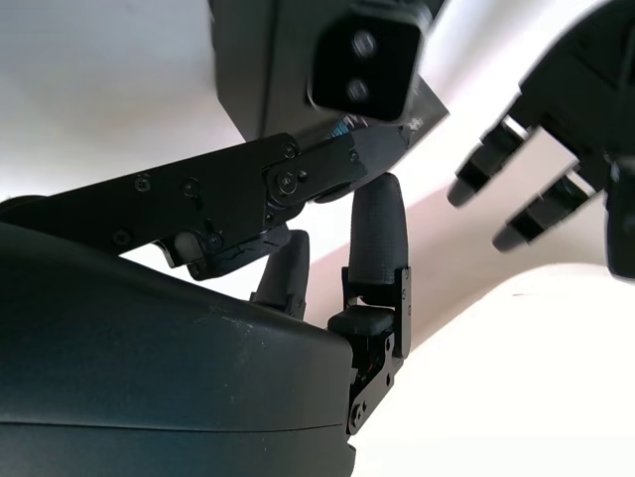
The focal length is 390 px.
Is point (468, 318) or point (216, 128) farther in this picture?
point (468, 318)

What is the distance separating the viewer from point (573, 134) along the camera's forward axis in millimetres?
200

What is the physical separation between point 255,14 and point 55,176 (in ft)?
0.374

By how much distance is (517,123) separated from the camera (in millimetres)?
228

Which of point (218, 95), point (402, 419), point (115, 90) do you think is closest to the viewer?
point (115, 90)

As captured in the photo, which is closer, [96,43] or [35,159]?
[96,43]

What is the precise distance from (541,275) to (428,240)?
279 mm

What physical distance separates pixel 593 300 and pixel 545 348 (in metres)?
0.167

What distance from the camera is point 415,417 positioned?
0.851 m

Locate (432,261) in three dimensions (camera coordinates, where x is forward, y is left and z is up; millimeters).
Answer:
(1040, -282, -59)

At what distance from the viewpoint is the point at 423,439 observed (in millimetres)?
840

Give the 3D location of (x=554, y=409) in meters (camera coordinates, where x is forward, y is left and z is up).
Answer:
(0.924, -0.545, -0.407)

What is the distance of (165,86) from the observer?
0.514 feet

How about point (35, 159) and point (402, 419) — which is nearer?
point (35, 159)

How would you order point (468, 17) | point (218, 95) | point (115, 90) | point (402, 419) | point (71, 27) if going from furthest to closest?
point (402, 419) → point (468, 17) → point (218, 95) → point (115, 90) → point (71, 27)

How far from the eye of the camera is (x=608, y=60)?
0.175 meters

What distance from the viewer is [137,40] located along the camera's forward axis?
13.2cm

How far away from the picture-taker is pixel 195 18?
13.8 centimetres

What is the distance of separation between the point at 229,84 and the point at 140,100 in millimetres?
36

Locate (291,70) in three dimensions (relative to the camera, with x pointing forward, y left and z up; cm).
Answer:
(13.0, 1.2, 5.7)

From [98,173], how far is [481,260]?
3.307ft

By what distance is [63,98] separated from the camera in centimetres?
13.5

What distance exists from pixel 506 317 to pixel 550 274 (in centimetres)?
15.0
